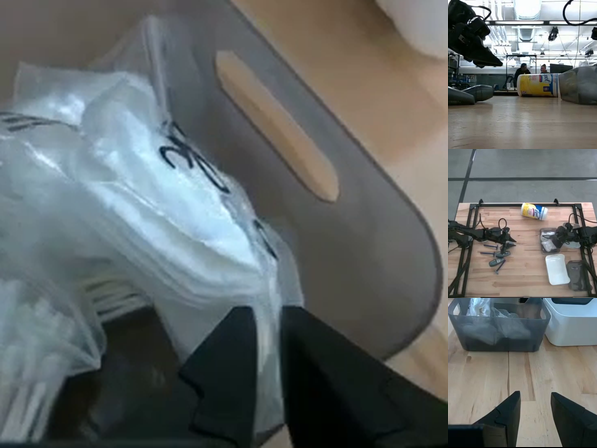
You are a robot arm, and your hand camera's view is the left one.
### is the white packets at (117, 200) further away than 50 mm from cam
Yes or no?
yes

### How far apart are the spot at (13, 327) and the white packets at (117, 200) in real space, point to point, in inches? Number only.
2

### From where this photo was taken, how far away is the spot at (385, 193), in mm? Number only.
228

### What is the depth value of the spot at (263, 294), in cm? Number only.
12

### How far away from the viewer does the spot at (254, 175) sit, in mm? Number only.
222

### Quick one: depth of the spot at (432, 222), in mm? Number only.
230

